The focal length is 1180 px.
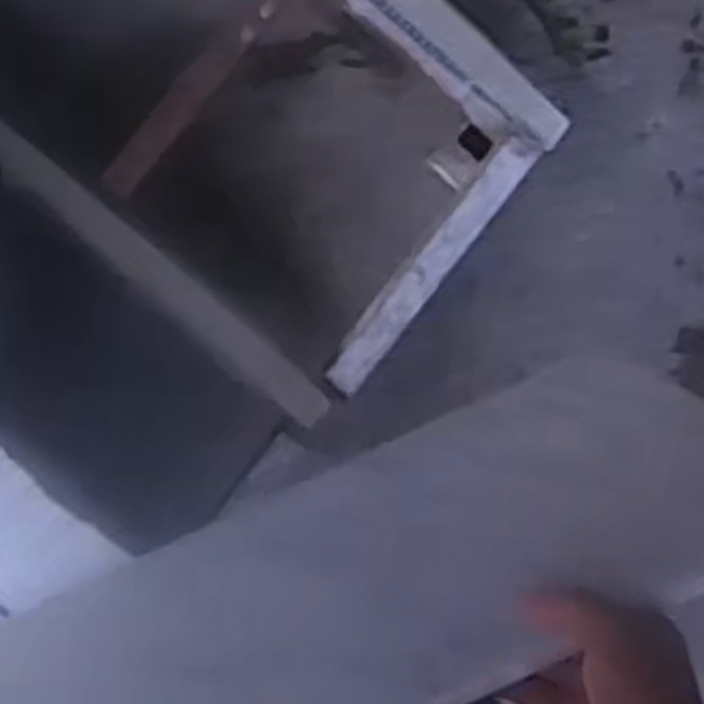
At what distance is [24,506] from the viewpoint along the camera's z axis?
0.919 metres

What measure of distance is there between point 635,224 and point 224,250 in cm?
53.9

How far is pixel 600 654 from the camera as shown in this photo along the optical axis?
0.567 metres

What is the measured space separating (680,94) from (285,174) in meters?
0.542

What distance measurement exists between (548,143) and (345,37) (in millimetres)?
287

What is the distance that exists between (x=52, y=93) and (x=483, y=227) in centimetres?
53.1

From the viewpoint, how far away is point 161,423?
98.6 cm

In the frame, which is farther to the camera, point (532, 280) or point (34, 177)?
point (532, 280)

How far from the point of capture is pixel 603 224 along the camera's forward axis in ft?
5.205

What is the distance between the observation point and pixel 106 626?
2.608ft

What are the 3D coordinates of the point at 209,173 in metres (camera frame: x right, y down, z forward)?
(-0.179, -0.221, 1.505)

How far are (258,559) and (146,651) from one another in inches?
3.95

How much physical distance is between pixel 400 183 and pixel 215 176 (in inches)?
9.18

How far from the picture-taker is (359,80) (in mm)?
1502

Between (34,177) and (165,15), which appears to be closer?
(34,177)

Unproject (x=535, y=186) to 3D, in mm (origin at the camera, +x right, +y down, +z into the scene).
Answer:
(231, -207, 1552)

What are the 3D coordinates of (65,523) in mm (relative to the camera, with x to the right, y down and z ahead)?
(-228, 136, 924)

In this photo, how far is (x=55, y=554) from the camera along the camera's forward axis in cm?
91.8

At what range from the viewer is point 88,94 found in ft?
4.701

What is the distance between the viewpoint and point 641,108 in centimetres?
161.8
